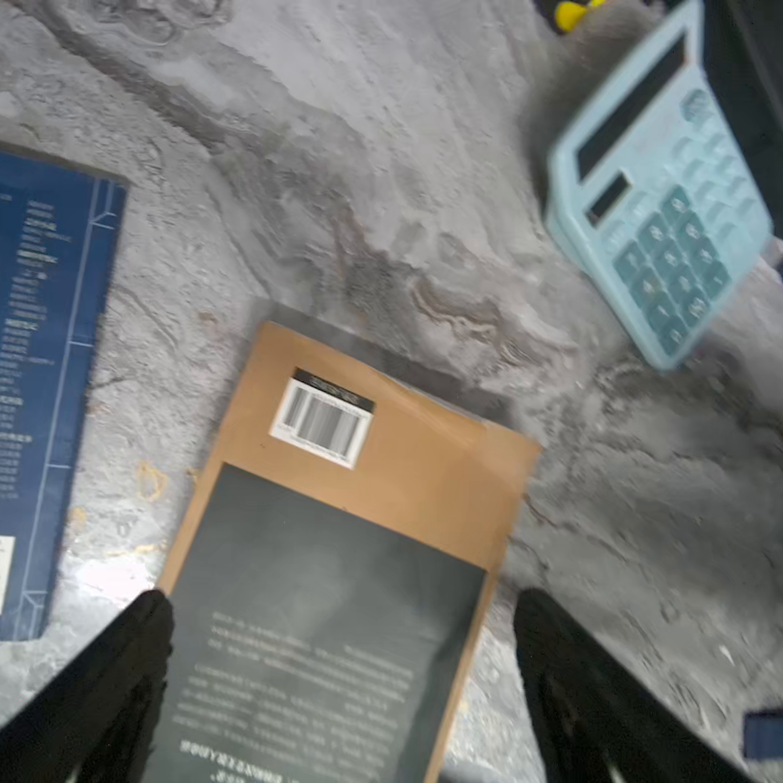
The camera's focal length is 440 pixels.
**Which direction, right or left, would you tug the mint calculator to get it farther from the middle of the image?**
right

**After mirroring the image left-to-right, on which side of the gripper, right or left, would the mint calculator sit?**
left

